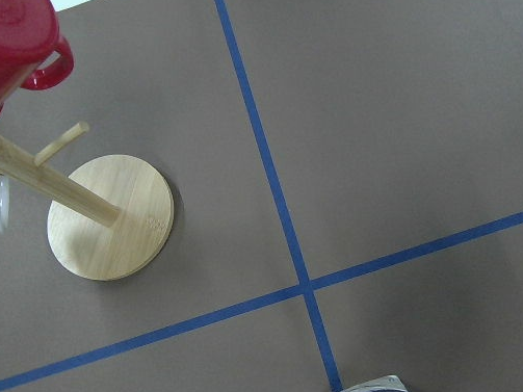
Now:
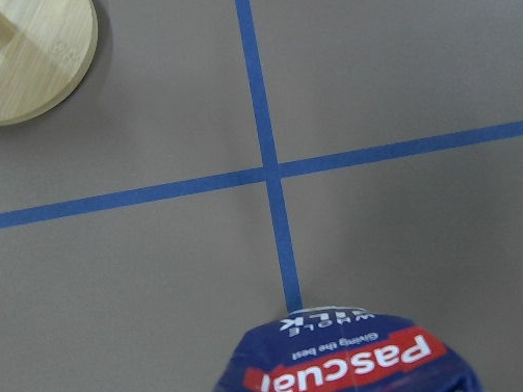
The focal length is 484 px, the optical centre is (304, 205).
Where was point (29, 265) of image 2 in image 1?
[147, 376]
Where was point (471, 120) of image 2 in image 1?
[444, 229]
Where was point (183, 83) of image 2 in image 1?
[236, 231]
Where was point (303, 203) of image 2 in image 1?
[331, 307]
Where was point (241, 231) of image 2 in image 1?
[291, 333]
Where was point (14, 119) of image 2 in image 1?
[125, 274]
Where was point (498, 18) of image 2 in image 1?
[453, 151]
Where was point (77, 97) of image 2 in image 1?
[165, 251]
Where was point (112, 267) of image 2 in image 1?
[204, 371]
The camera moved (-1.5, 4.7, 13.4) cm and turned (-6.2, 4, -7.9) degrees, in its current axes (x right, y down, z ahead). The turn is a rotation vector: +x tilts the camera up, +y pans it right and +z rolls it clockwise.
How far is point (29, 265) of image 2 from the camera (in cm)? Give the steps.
Match in image 1: (147, 376)
Lens distortion: small
Without the rotation = (147, 376) rotated by (6.2, -4, 7.9) degrees = (95, 298)
Disparity in x = 95 - 29 = 66 px
Pixels from centre = 95 - 304 = -209 px
Depth = (focal length × move right - pixels from centre × move ahead) / disparity = (484 × (-1.5) - (-209) × 13.4) / 66 = (-726 - (-2800.6)) / 66 = 2074.6 / 66 = 31.4 cm
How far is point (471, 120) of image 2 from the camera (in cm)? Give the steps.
Match in image 1: (444, 229)
Lens distortion: small
Without the rotation = (444, 229) rotated by (6.2, -4, 7.9) degrees = (407, 193)
Disparity in y = 193 - 120 = 73 px
Pixels from centre = 193 - 205 = -12 px
Depth = (focal length × move down - pixels from centre × move ahead) / disparity = (484 × 4.7 - (-12) × 13.4) / 73 = (2274.8 - (-160.8)) / 73 = 2435.6 / 73 = 33.4 cm
